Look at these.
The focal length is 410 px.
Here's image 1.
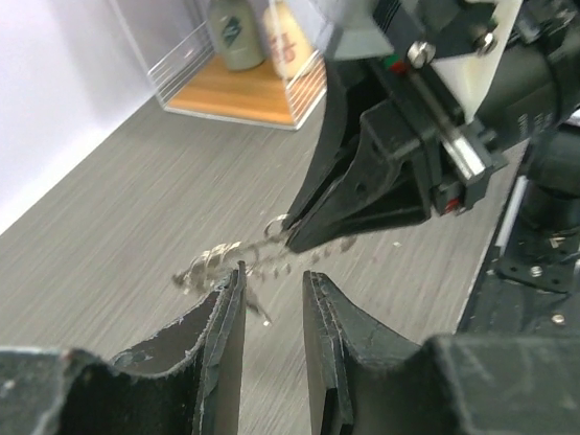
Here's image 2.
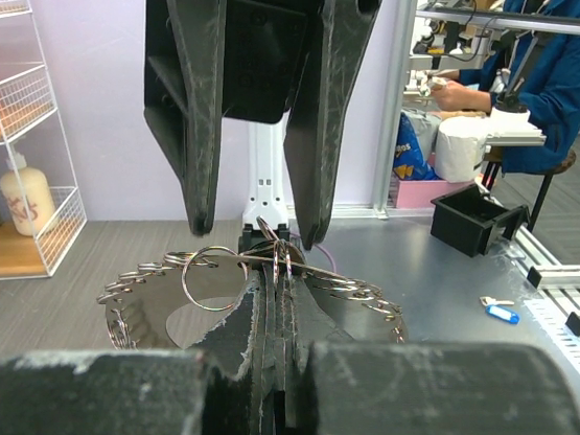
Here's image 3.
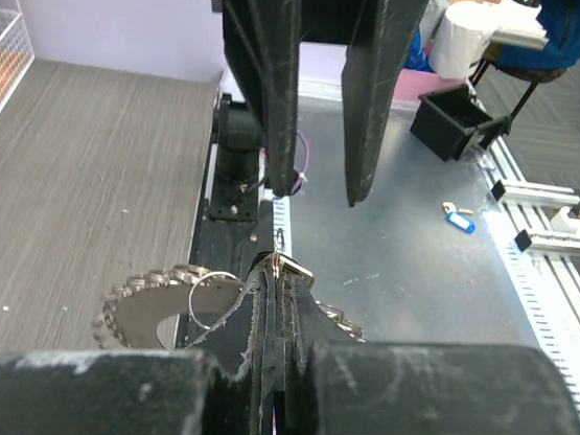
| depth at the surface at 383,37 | 0.13 m |
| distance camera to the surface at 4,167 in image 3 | 0.58 m |
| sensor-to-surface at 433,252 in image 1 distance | 0.49 m |
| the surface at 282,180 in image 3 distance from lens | 0.14 m |
